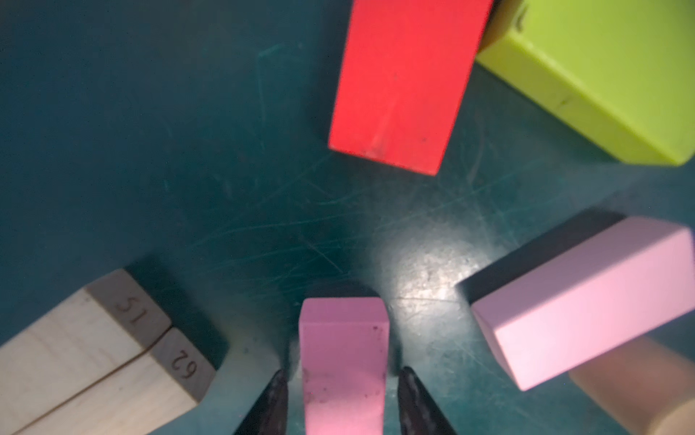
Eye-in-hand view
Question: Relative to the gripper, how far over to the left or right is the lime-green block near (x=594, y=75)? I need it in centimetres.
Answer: It's 6.1 centimetres to the right.

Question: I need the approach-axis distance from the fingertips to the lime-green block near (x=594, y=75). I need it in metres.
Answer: About 0.007 metres along the axis.

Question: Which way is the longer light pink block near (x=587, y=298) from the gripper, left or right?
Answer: Right.

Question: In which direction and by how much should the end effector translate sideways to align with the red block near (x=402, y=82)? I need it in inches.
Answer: Around 0.6 inches to the right.

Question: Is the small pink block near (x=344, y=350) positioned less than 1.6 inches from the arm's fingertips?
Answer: yes

